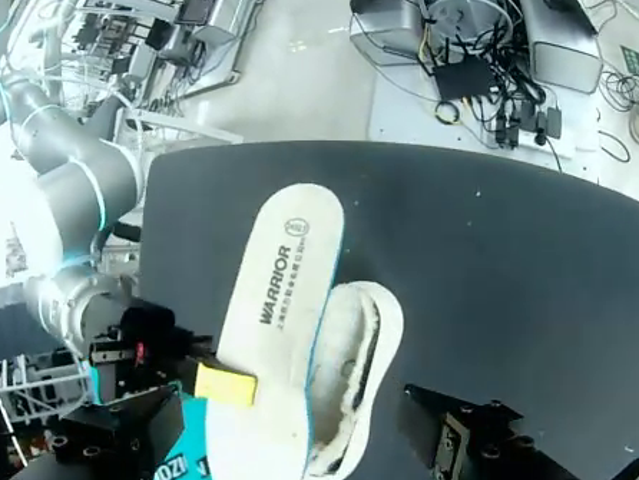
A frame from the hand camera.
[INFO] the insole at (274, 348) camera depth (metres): 0.18
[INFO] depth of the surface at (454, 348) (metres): 0.25
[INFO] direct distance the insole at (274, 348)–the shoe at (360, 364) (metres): 0.09
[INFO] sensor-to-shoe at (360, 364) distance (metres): 0.24
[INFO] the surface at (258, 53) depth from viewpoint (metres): 1.51
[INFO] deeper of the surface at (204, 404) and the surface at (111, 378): surface at (204, 404)
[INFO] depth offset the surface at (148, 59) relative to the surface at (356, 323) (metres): 1.97
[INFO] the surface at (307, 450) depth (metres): 0.15
